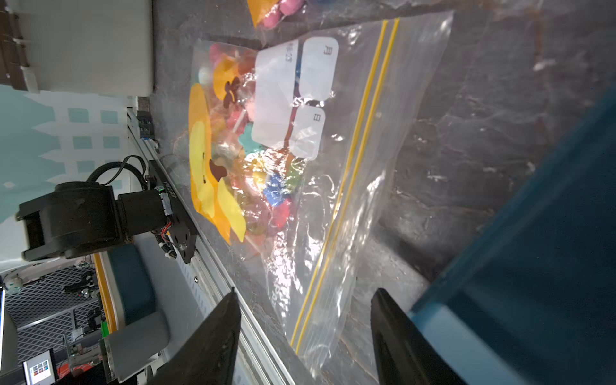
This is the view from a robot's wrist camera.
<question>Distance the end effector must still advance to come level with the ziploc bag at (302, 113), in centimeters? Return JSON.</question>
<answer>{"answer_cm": 7.3}</answer>
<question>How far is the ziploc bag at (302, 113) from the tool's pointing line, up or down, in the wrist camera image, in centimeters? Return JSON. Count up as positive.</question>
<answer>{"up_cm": 6.7}</answer>
